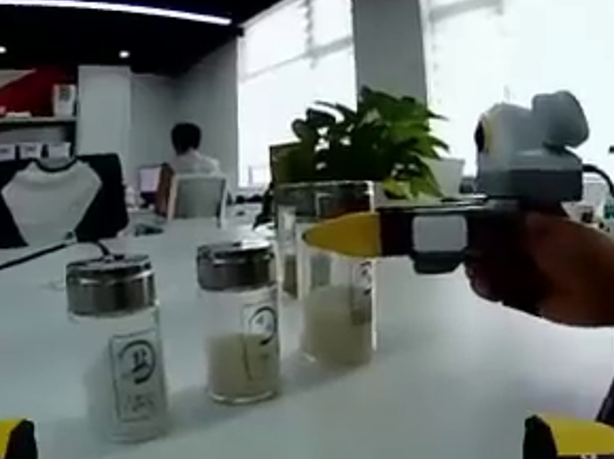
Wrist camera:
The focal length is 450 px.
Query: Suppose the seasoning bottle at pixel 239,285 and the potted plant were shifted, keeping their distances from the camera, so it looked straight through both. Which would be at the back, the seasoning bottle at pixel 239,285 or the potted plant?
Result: the potted plant
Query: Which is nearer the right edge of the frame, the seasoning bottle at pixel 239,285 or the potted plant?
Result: the potted plant
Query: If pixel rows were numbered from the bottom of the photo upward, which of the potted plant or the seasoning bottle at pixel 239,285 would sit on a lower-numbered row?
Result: the seasoning bottle
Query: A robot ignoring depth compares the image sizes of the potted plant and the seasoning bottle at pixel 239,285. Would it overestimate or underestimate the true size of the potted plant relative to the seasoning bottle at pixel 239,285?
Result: underestimate
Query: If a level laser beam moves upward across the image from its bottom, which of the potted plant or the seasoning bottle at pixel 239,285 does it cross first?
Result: the seasoning bottle
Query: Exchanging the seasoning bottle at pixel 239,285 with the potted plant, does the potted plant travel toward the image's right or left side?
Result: left
